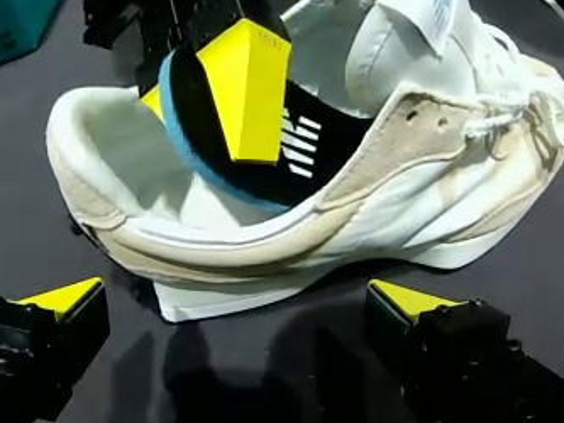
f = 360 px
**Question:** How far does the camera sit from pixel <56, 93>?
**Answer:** Estimated at 10.2 inches.

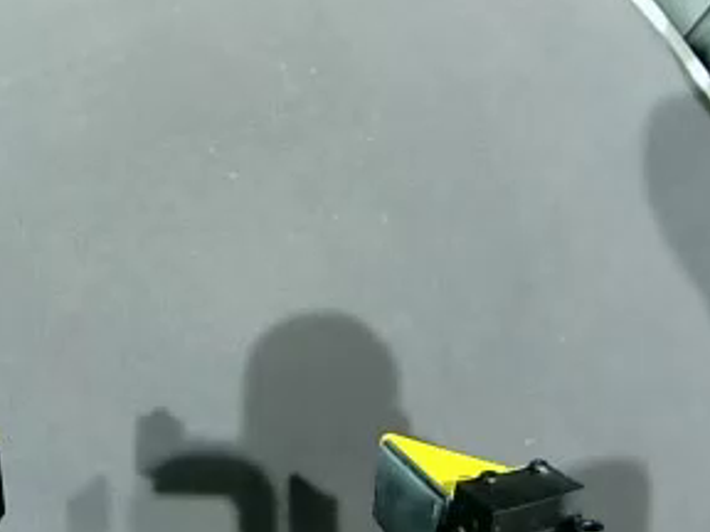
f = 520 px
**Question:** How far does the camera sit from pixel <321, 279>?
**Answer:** Estimated at 10.2 inches.

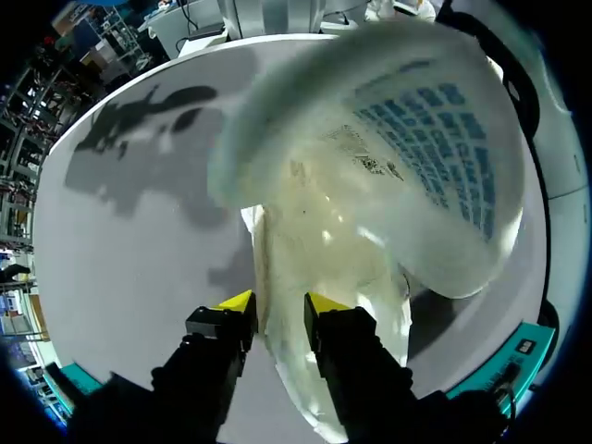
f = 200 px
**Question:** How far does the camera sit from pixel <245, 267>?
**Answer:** Estimated at 6.9 inches.

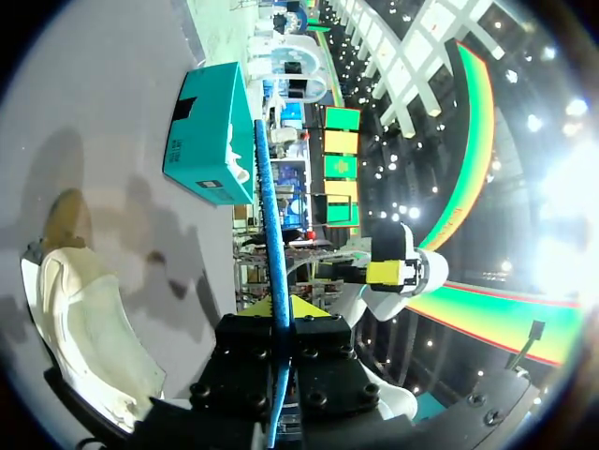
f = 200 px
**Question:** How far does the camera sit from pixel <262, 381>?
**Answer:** Estimated at 2.1 inches.

